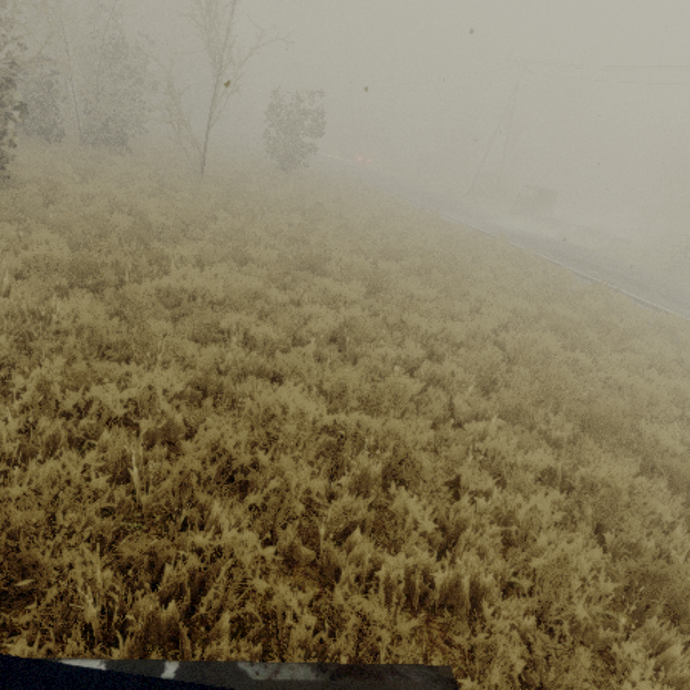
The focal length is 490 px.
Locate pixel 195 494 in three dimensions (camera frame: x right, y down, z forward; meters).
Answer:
(-1.23, 1.19, 4.16)

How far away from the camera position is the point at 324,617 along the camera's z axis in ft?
11.6

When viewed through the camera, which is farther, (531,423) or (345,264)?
(345,264)

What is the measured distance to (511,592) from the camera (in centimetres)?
452

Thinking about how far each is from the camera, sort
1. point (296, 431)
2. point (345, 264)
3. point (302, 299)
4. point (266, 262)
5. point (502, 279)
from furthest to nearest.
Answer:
1. point (502, 279)
2. point (345, 264)
3. point (266, 262)
4. point (302, 299)
5. point (296, 431)

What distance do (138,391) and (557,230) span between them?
32.6m

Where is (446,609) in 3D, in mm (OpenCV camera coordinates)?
(802, 2063, 4210)

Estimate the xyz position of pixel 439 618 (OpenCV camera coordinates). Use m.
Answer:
(0.72, 2.07, 4.08)

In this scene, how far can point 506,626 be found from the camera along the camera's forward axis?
3599 millimetres

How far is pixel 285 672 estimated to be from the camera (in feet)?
6.22

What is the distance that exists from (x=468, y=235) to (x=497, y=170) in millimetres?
32764

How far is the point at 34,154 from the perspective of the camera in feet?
50.1

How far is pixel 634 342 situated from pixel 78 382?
1089 centimetres

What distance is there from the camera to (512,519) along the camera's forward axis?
5036 millimetres

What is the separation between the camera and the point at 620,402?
7587 mm

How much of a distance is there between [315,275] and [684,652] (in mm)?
8167

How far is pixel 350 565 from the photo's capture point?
4127mm

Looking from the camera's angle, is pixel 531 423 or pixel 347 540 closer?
pixel 347 540

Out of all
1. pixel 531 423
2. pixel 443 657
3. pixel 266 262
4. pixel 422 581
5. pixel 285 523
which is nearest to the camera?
pixel 443 657

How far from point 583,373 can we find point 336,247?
6737 millimetres

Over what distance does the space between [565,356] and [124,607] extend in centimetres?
801

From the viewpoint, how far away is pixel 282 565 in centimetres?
419

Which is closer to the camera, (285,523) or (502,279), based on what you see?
(285,523)
